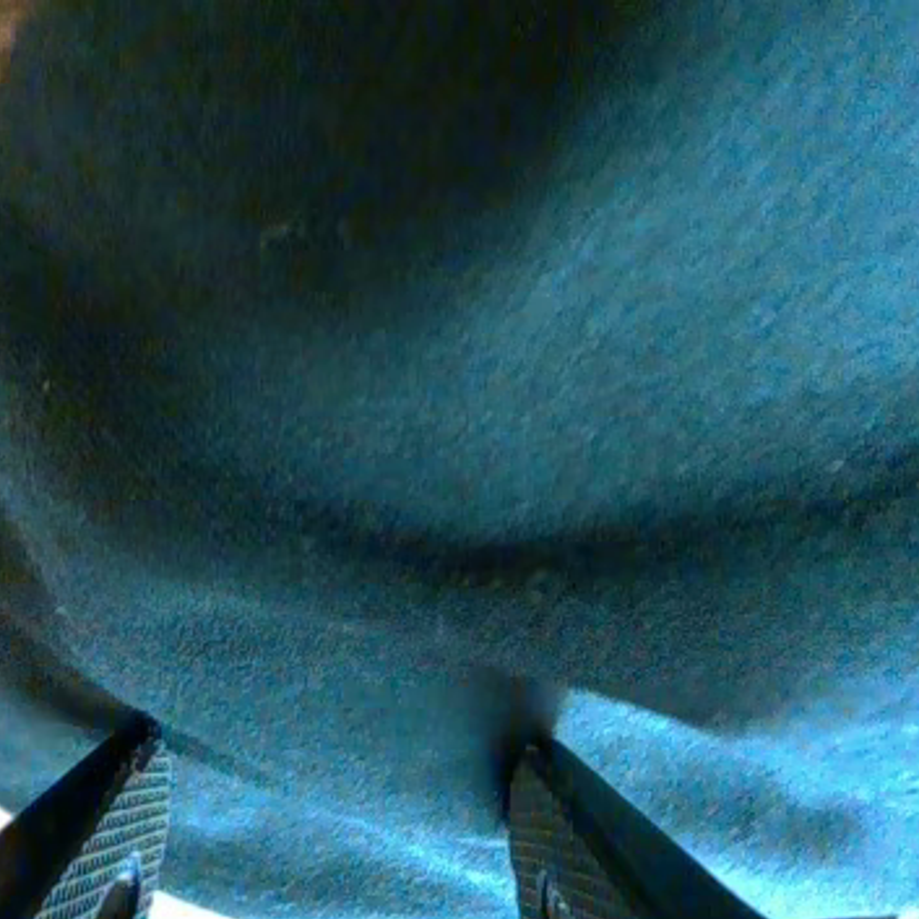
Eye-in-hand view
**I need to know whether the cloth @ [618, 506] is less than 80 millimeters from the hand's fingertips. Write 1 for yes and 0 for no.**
1

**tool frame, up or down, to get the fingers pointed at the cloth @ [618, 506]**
up

